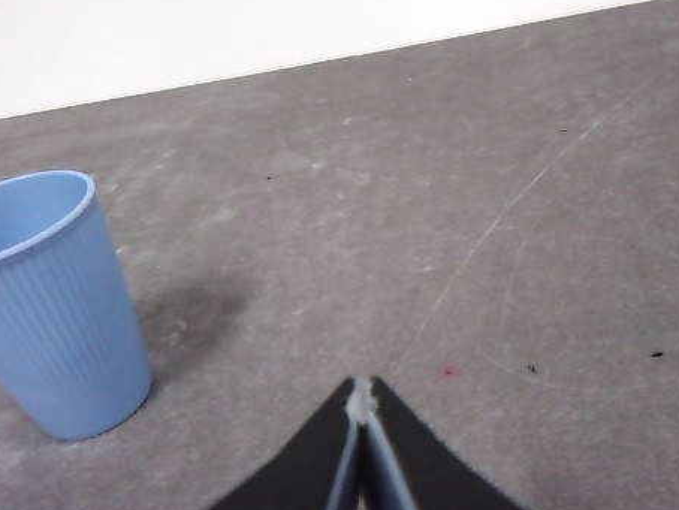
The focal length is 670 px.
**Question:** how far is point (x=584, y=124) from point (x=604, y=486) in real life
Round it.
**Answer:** 31 cm

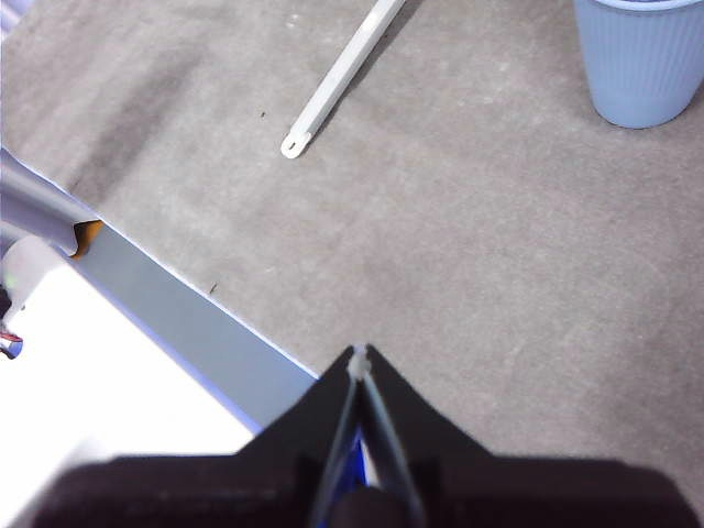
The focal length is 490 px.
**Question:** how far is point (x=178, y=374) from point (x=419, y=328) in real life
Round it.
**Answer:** 19 cm

